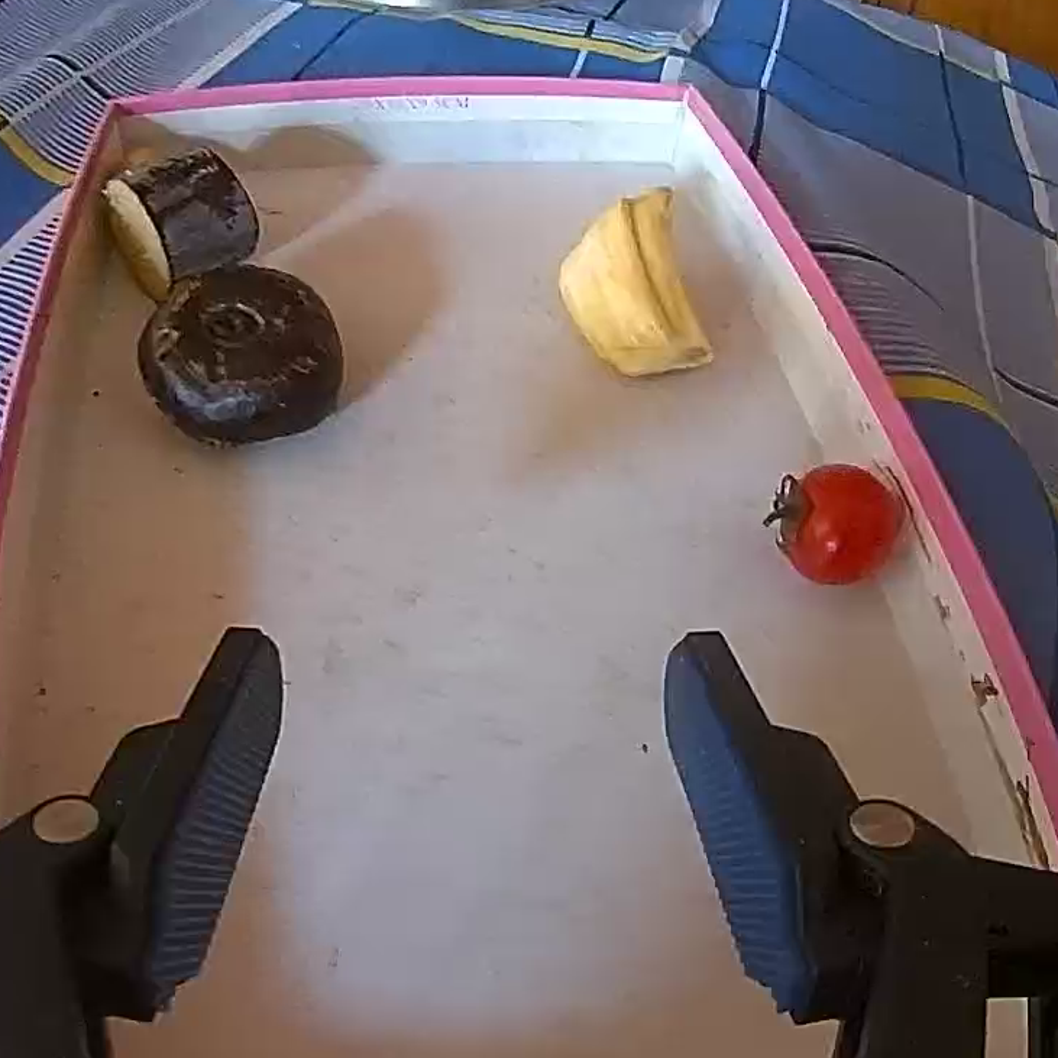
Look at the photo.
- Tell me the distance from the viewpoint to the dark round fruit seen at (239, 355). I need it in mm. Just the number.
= 188
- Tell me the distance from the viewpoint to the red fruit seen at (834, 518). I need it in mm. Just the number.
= 171
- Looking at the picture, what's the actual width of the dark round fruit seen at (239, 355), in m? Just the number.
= 0.045
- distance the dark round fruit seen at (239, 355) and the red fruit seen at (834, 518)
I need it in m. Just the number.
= 0.130
